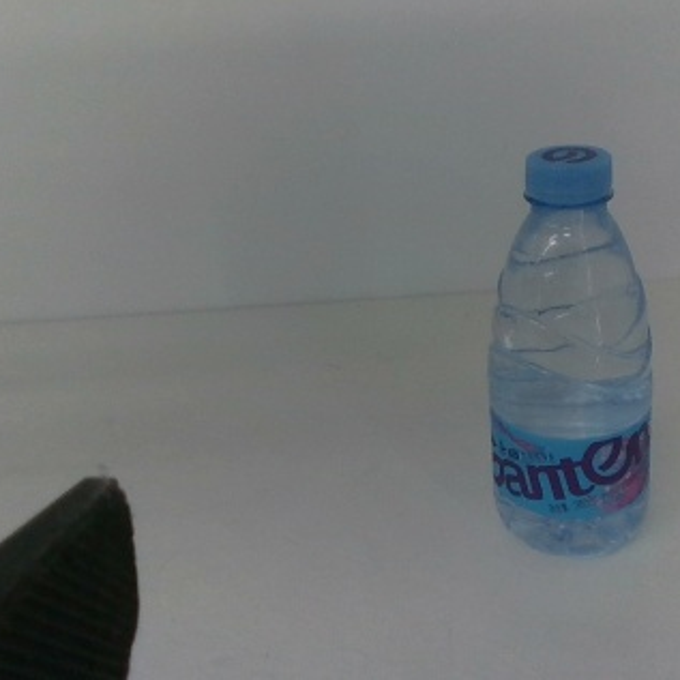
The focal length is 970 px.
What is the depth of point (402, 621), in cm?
38.3
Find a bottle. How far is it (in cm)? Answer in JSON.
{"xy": [571, 376], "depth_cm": 37.2}
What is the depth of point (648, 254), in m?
0.65
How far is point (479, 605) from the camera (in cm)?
38.8
